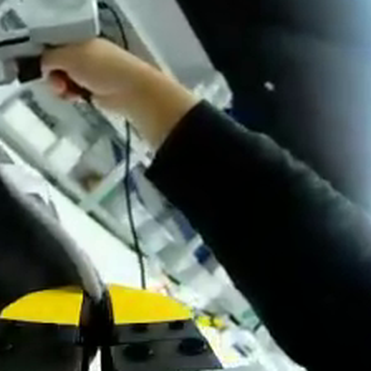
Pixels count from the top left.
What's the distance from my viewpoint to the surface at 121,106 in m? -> Maybe 0.31 m.
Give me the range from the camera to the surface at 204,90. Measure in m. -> Roughly 2.94 m from the viewpoint.
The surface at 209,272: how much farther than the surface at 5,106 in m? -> That's about 2.68 m.
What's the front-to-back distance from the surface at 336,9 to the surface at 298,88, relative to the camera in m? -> Roughly 0.98 m farther from the camera.
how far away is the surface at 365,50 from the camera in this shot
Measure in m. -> The surface at 365,50 sits about 2.41 m away.
